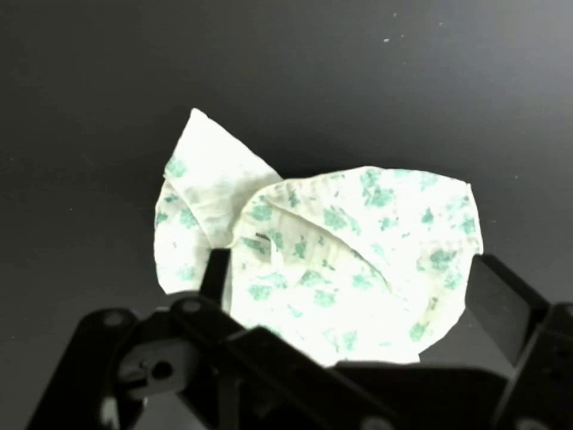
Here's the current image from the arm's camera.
Q: which one closer to camera, the surface at 439,187 or the surface at 185,351?
A: The surface at 185,351
Q: which one closer to camera, the surface at 186,65 or the surface at 282,375?
A: The surface at 282,375
Q: which one closer to camera, the surface at 313,409 or the surface at 468,322?
A: The surface at 313,409
Q: What's the distance to the surface at 310,145 from the camera position, in cm? A rough figure will do.
A: About 26 cm
Q: I'm wondering how far the surface at 468,322 is from the surface at 313,409. I need it in cm. A rough figure will do.
A: About 26 cm
Q: Determine the distance from the surface at 185,351 to the surface at 310,145. I need it in cm. A rough figure will do.
A: About 18 cm
